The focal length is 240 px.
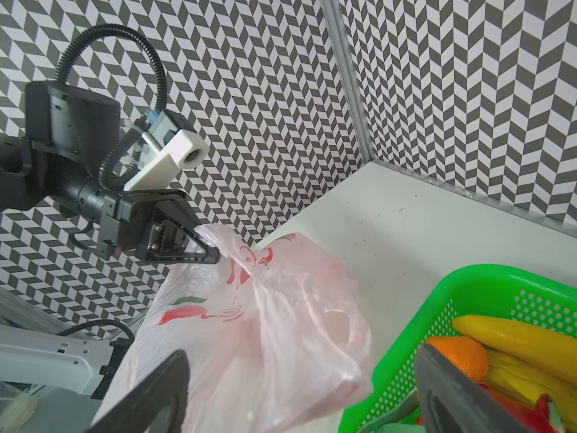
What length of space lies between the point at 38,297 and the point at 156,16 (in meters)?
0.696

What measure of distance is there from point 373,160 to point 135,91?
675mm

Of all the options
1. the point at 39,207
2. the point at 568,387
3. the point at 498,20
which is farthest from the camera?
the point at 39,207

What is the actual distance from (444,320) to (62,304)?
2.906ft

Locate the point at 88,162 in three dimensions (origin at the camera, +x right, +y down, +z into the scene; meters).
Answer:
(-0.205, -0.051, 0.253)

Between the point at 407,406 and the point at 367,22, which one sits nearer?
the point at 407,406

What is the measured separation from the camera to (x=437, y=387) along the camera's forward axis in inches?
2.95

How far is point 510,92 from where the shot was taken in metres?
0.380

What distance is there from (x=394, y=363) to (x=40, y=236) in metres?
0.776

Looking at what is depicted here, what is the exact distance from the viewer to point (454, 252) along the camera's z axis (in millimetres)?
447

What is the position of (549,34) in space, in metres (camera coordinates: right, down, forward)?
(0.332, -0.221, 0.311)

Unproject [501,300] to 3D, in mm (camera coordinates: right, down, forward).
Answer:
(265, 98, 292)

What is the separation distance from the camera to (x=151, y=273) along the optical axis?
2.331 feet

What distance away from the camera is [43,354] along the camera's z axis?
13.77 inches

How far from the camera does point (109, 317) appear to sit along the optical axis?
2.332 ft

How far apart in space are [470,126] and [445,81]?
0.093m

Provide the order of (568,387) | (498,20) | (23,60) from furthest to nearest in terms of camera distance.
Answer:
1. (23,60)
2. (498,20)
3. (568,387)

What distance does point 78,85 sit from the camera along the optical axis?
0.507 m

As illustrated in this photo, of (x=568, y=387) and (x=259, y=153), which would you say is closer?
(x=568, y=387)

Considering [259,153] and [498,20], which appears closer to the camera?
[498,20]

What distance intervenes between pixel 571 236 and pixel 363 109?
53.0cm

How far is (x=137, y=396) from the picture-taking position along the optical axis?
66 millimetres

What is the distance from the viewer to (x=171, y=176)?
0.865 ft
